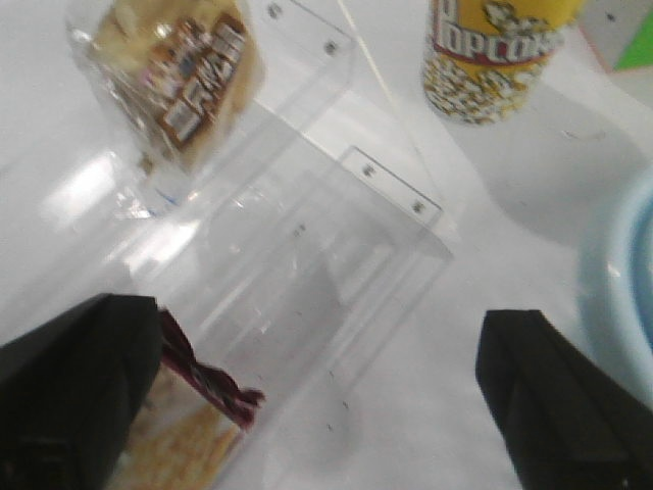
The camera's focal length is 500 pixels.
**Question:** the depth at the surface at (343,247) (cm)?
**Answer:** Roughly 36.2cm from the viewpoint.

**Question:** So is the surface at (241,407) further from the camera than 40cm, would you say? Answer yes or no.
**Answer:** no

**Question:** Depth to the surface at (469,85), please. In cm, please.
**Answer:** Somewhere near 37.0cm.

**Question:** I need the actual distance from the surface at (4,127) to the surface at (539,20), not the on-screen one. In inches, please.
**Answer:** 15.9in or so.

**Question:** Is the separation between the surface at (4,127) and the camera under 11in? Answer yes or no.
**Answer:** no

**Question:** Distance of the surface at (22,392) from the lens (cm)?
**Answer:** Estimated at 7.3cm.

